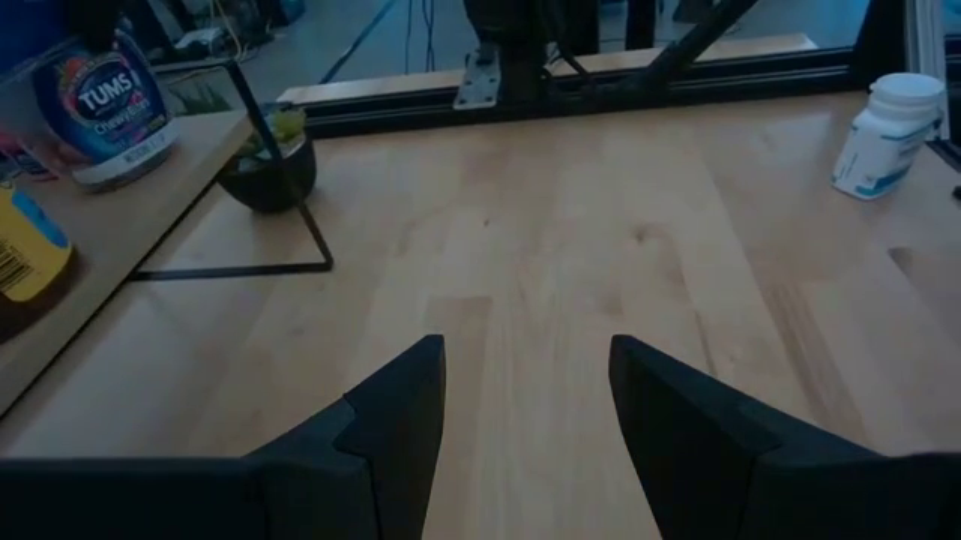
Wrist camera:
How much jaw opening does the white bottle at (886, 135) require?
about 5.1 centimetres
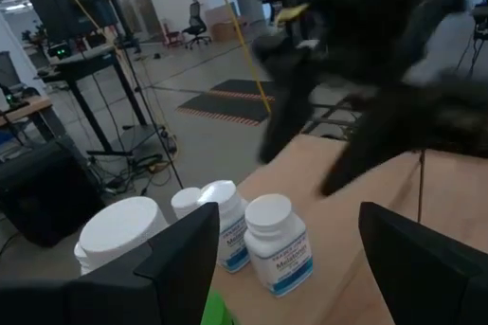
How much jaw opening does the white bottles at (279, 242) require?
about 5.2 centimetres
